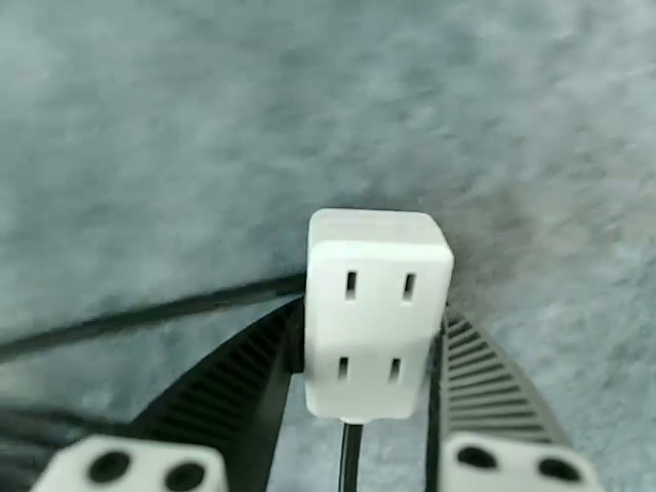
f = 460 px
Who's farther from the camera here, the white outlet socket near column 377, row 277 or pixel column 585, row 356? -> pixel column 585, row 356
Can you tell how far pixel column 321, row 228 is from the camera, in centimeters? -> 10.1 centimeters
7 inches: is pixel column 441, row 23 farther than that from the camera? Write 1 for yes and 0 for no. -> 0
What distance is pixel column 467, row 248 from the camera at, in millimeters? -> 117 millimeters
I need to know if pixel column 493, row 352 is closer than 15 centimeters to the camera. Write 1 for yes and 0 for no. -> 1
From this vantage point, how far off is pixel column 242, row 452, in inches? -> 3.2 inches
